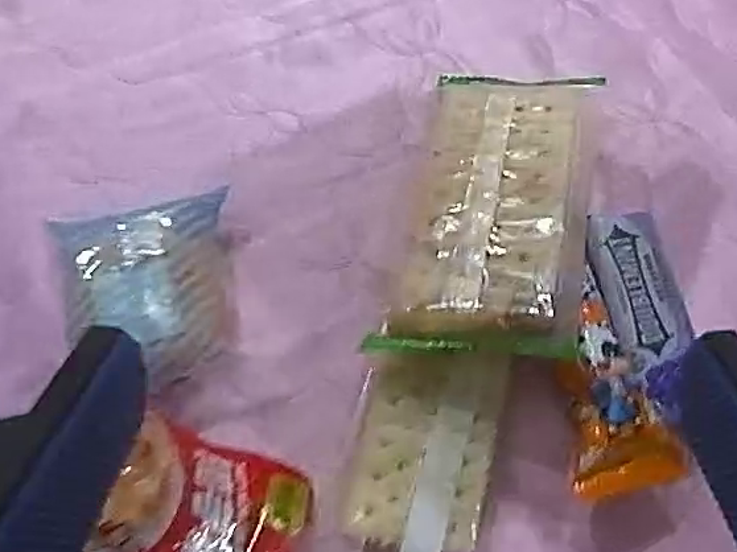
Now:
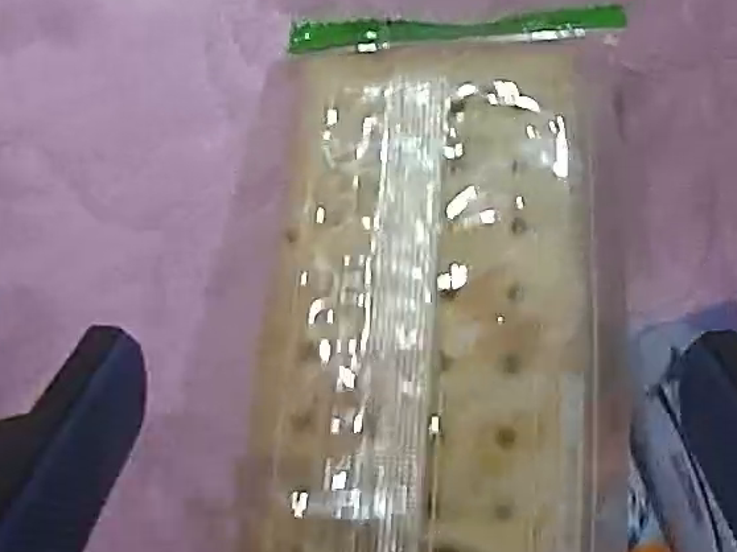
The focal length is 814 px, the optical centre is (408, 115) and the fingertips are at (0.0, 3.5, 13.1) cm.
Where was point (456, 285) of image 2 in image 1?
[510, 175]
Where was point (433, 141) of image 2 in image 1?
[506, 122]
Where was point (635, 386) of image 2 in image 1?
[592, 234]
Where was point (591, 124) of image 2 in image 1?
[583, 123]
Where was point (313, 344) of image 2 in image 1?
[442, 192]
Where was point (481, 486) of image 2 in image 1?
[514, 248]
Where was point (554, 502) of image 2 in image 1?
[557, 259]
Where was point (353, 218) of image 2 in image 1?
[464, 147]
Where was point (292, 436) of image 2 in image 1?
[427, 227]
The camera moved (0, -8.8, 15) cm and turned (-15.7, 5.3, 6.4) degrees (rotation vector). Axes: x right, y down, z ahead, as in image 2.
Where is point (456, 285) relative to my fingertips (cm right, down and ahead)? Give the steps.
Same point in image 1: (510, 175)
Lens distortion: small
Without the rotation = (510, 175) rotated by (15.7, -5.3, -6.4) degrees = (429, -57)
Disparity in y = -57 - 285 = -342 px
Pixels from centre = -57 - 115 = -172 px
Depth = (focal length × move down - pixels from centre × move ahead) / disparity = (814 × (-8.8) - (-172) × 15) / (-342) = (-7163.2 - (-2580)) / (-342) = -4583.2 / (-342) = 13.4 cm
Right of the camera = (x - centre x) × depth / focal length = (456 - 408) × 13.4 / 814 = 0.8 cm
Down from the camera = (y - centre y) × depth / focal length = (285 - 115) × 13.4 / 814 = 2.8 cm
From the fingertips = (right, down, depth) - fingertips = (0.8, 2.8, 13.4) - (0.0, 3.5, 13.1) = (0.8, -0.7, 0.3) cm
Between the fingers? yes
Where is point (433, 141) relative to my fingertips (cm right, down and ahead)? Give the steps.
Same point in image 1: (506, 122)
Lens distortion: small
Without the rotation = (506, 122) rotated by (15.7, -5.3, -6.4) degrees = (420, -112)
Disparity in y = -112 - 141 = -253 px
Pixels from centre = -112 - 115 = -227 px
Depth = (focal length × move down - pixels from centre × move ahead) / disparity = (814 × (-8.8) - (-227) × 15) / (-253) = (-7163.2 - (-3405)) / (-253) = -3758.2 / (-253) = 14.9 cm
Right of the camera = (x - centre x) × depth / focal length = (433 - 408) × 14.9 / 814 = 0.5 cm
Down from the camera = (y - centre y) × depth / focal length = (141 - 115) × 14.9 / 814 = 0.5 cm
From the fingertips = (right, down, depth) - fingertips = (0.5, 0.5, 14.9) - (0.0, 3.5, 13.1) = (0.5, -3.0, 1.8) cm
Between the fingers? no
